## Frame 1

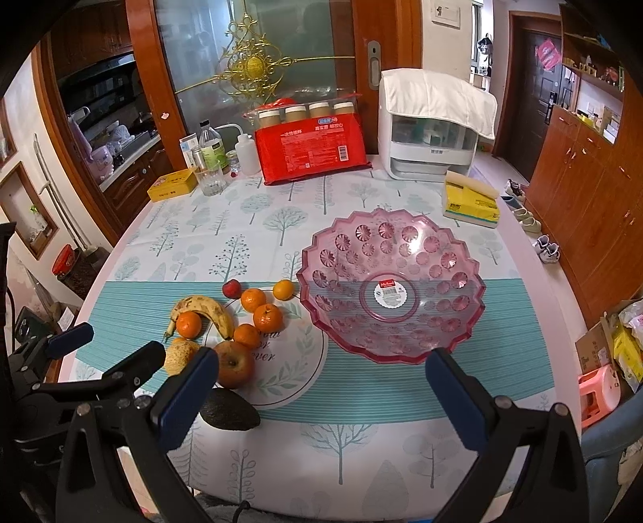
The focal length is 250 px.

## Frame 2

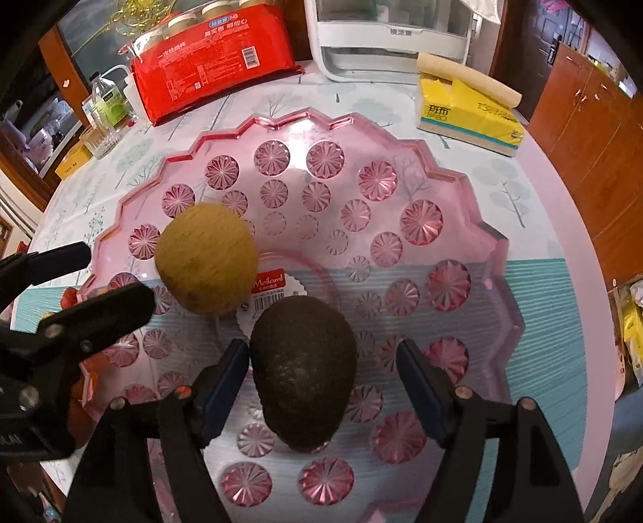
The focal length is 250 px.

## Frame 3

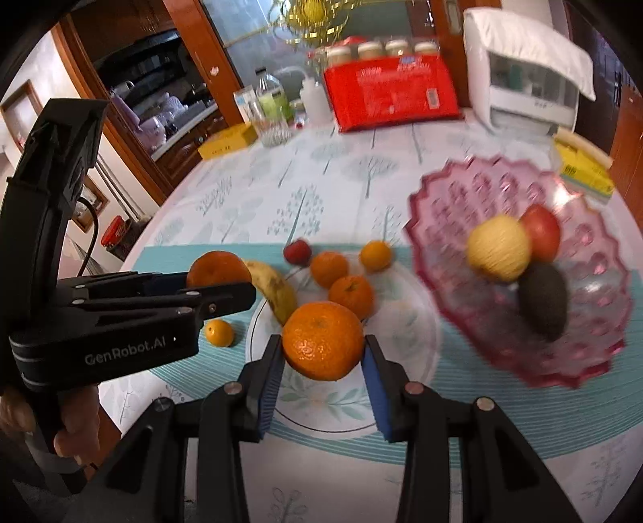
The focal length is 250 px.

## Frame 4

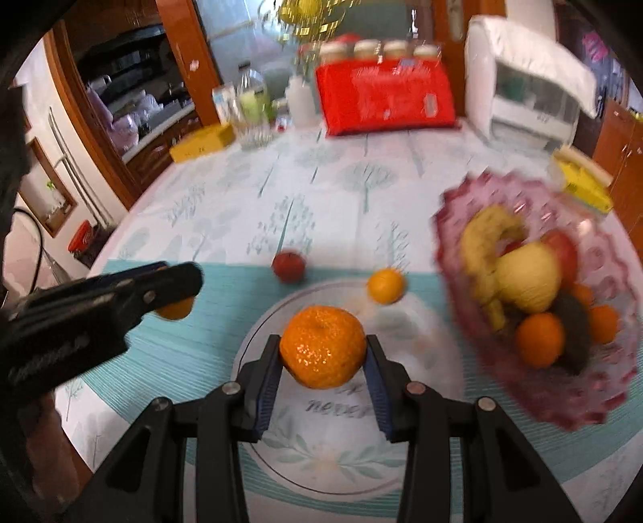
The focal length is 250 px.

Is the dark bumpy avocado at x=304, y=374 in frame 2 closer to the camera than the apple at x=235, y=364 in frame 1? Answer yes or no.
yes
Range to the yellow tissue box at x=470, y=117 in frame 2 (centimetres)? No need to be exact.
20
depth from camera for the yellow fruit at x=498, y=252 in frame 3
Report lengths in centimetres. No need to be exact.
17
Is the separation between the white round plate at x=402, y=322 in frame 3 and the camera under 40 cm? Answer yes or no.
yes
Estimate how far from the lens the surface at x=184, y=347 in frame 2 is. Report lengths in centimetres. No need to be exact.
15
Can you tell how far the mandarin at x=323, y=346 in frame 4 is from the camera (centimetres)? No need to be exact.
10
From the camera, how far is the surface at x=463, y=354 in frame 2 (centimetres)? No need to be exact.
10
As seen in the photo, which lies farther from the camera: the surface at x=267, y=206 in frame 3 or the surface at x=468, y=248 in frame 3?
surface at x=267, y=206 in frame 3
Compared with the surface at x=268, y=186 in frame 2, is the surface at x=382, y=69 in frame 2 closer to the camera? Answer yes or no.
no
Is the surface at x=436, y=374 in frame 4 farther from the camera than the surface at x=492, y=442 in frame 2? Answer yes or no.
yes
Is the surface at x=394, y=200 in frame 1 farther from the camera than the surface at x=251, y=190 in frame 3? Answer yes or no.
yes
